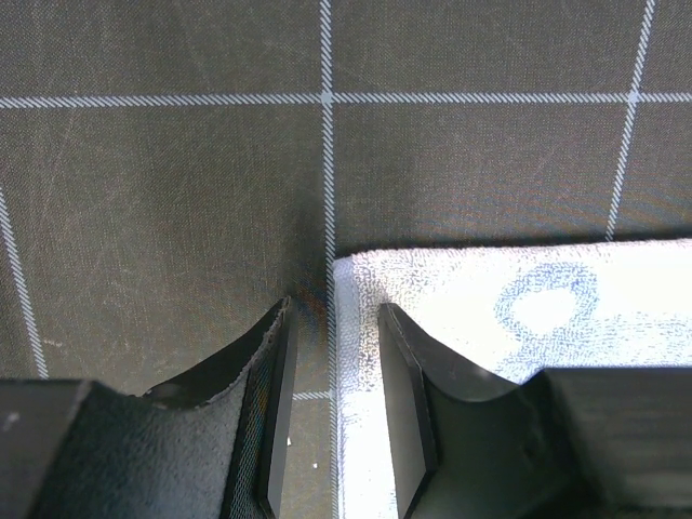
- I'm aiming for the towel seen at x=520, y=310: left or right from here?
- right
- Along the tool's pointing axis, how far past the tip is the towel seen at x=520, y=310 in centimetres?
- 0.5 centimetres
